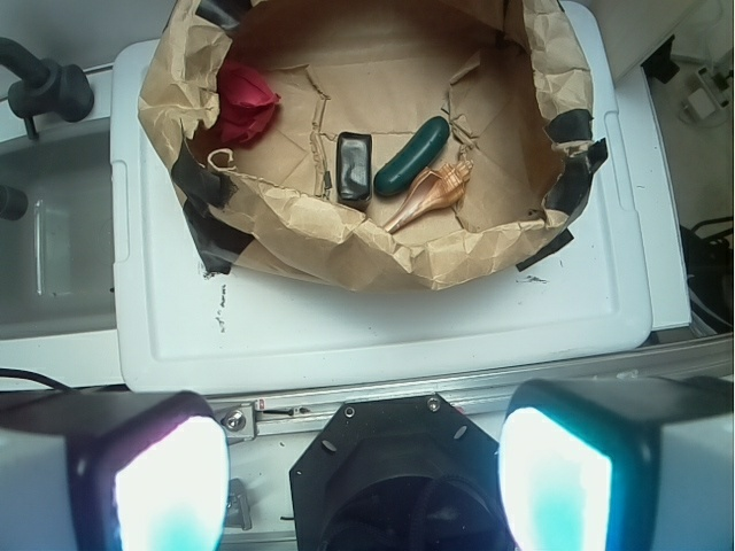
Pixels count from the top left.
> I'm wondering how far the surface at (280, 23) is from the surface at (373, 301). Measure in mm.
231 mm
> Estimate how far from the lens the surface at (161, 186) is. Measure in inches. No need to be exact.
12 in
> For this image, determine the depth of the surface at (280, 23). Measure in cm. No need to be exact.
29 cm
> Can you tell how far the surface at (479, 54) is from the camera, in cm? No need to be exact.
30 cm
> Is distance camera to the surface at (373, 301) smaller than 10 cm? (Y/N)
N
